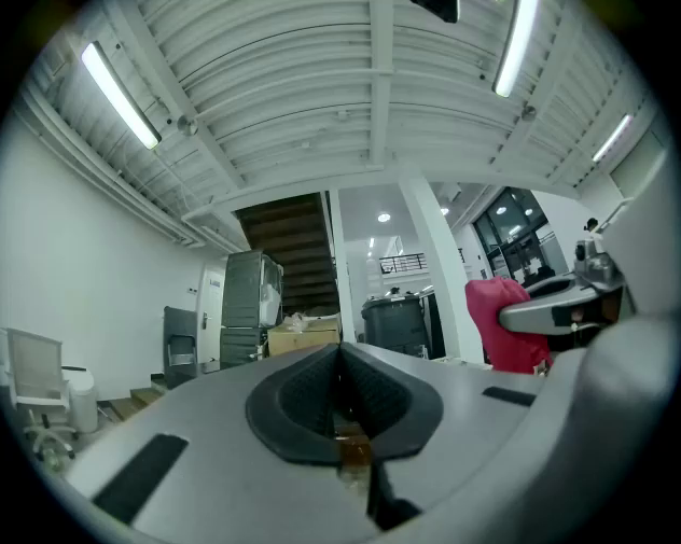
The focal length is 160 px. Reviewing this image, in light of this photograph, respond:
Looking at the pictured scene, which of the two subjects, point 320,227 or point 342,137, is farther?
point 320,227

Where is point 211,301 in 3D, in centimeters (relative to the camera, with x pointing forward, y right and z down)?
(267.7, -252.7, 59.4)

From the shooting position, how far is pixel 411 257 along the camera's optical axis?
11.810 ft

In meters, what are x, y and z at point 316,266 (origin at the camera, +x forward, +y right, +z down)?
(2.712, -0.409, -0.091)

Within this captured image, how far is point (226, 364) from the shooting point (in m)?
1.053

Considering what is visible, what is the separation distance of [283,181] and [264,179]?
0.367 meters

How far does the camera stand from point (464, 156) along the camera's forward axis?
1.590m

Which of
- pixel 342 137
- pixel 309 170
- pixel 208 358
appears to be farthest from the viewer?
pixel 208 358

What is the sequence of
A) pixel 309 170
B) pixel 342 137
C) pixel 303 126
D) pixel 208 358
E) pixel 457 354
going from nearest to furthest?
1. pixel 457 354
2. pixel 303 126
3. pixel 342 137
4. pixel 309 170
5. pixel 208 358

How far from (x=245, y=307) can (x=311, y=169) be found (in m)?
1.661

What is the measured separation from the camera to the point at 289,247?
246.7 cm

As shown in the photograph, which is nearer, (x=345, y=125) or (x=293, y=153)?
(x=345, y=125)

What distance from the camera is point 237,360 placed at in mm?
1331

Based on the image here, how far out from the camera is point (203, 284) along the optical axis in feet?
8.230

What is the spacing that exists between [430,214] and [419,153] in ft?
3.203

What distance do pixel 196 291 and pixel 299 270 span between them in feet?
6.510

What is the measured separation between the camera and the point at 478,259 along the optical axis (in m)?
3.420

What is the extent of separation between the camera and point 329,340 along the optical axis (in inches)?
43.08

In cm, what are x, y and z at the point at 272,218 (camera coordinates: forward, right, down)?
(218.1, -99.4, -78.2)

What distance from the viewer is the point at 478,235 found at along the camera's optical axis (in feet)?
11.439

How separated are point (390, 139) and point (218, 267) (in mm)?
3769

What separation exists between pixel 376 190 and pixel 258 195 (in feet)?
5.792

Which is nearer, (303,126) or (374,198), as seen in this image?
(303,126)
